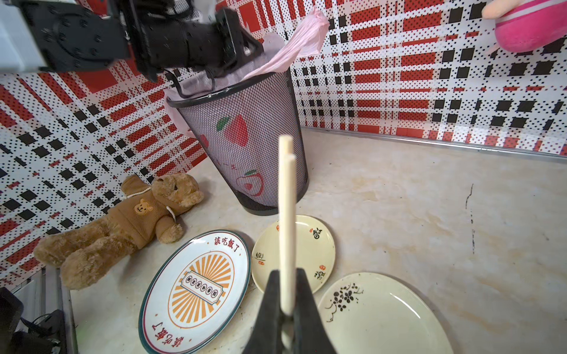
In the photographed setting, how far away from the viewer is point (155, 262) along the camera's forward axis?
0.440m

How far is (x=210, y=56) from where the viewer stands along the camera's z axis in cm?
30.4

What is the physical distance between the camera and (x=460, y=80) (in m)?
0.421

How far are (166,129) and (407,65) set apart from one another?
734 millimetres

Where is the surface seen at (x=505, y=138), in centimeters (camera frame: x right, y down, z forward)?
(47.2, -7.2, 42.4)

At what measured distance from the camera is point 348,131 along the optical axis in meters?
0.658

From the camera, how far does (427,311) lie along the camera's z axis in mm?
246

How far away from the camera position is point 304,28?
20.6 centimetres

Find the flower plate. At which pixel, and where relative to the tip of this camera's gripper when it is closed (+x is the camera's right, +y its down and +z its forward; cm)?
(383, 322), offset (12.8, 13.2, 16.6)

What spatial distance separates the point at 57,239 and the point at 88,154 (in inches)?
9.93

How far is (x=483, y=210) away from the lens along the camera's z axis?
1.119 feet

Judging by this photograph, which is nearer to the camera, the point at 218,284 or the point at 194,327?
the point at 194,327

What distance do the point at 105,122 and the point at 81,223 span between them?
281 millimetres

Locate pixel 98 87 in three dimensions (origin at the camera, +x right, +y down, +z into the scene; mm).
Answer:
(-500, -217, 530)

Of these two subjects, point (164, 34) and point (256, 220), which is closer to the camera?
point (164, 34)

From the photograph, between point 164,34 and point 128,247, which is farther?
point 128,247

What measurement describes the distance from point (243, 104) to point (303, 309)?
10.90 inches

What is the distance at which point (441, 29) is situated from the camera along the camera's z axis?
39.5 cm
